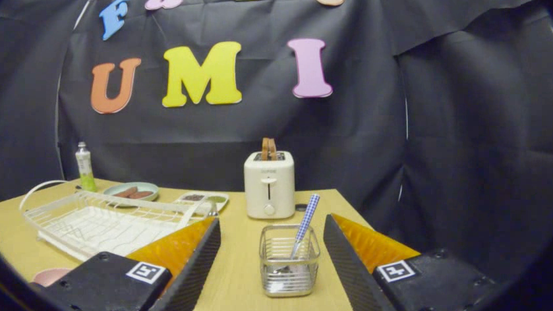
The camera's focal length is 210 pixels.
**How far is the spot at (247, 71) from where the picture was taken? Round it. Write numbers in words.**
Seventy-nine centimetres

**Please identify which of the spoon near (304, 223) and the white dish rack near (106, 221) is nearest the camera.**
The spoon

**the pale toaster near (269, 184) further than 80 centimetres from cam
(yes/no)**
No

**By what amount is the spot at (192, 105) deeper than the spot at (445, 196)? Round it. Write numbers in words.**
Twenty-two centimetres

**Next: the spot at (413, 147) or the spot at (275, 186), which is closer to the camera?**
The spot at (275, 186)

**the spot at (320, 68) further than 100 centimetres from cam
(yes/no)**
No

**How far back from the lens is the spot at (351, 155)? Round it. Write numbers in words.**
Eighty-six centimetres

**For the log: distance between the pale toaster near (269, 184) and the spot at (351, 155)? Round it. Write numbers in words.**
Fifty-one centimetres

